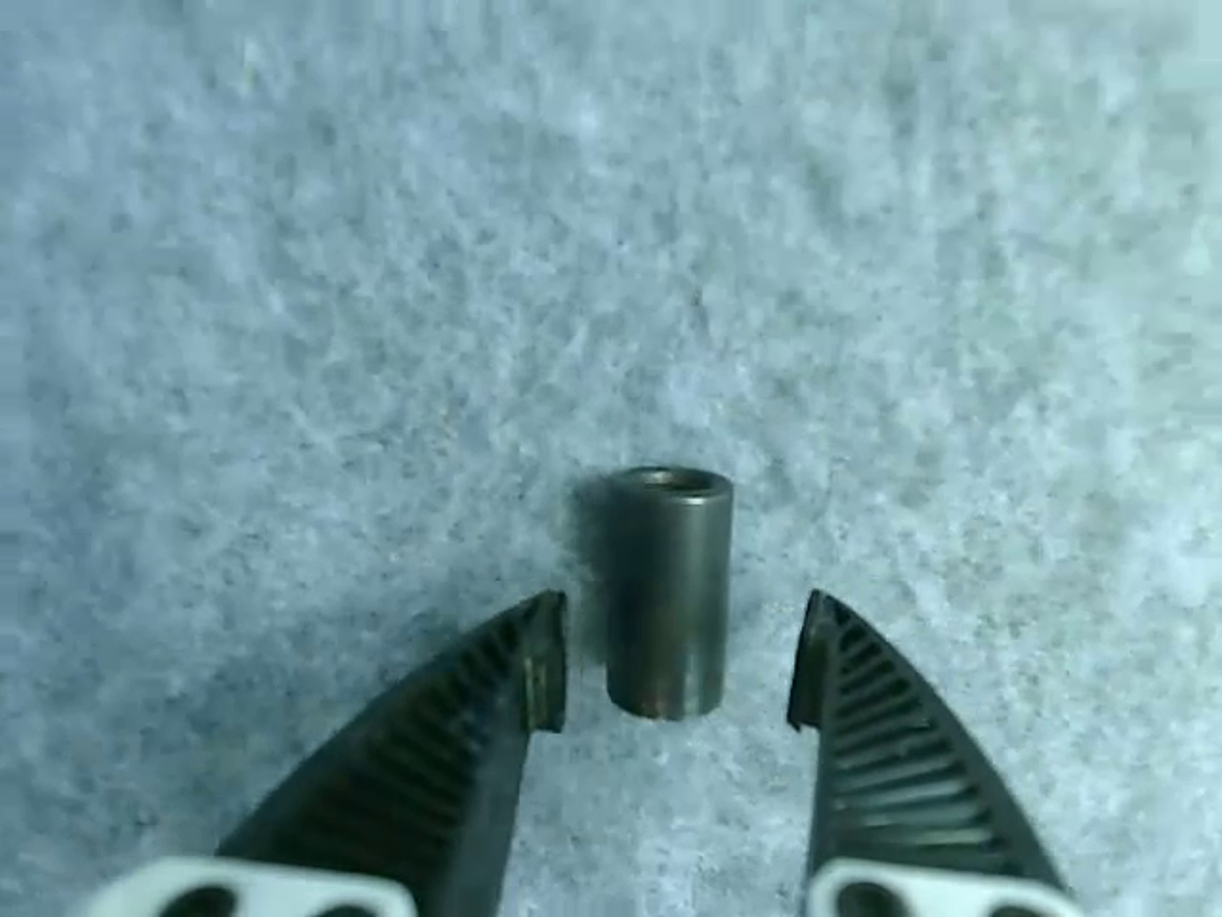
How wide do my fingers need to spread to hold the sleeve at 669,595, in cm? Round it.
about 2 centimetres

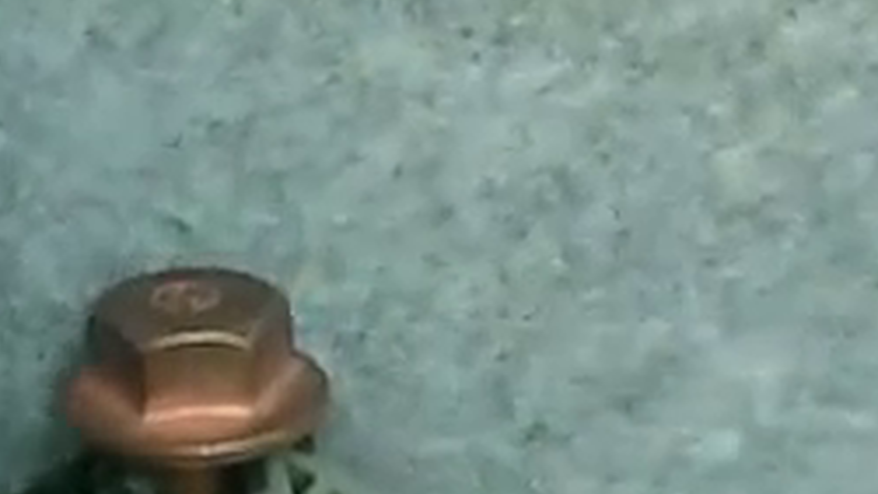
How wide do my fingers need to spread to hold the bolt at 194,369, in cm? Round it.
about 2 centimetres

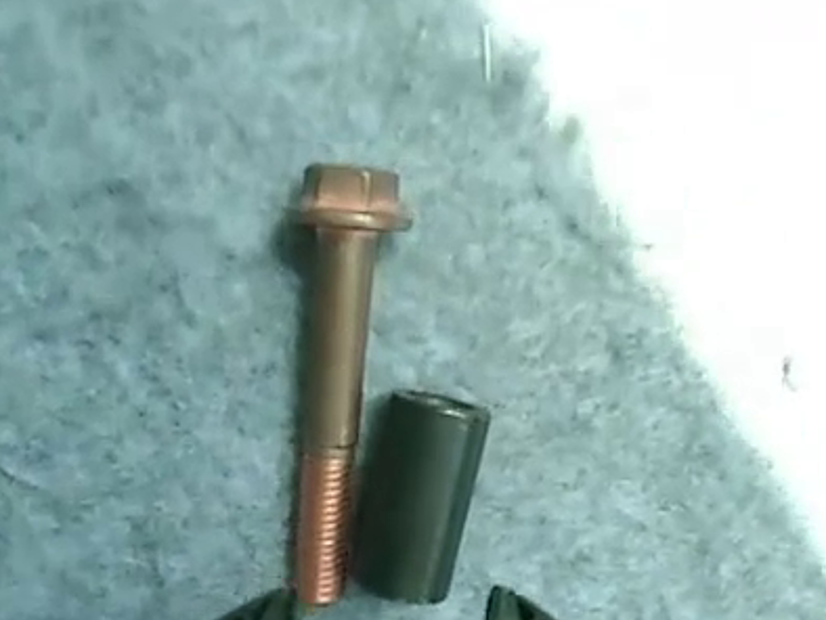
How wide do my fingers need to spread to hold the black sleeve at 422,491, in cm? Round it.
about 2 centimetres

